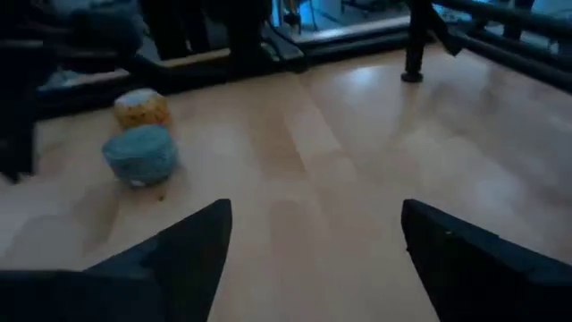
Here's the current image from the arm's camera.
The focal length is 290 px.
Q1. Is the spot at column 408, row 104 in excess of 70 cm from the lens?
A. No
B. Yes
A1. A. No

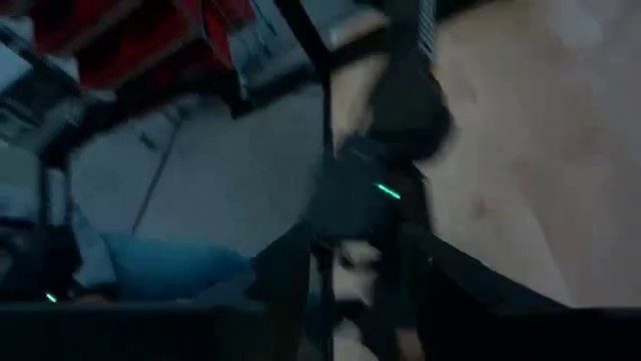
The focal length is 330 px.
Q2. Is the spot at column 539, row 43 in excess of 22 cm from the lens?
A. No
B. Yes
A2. B. Yes

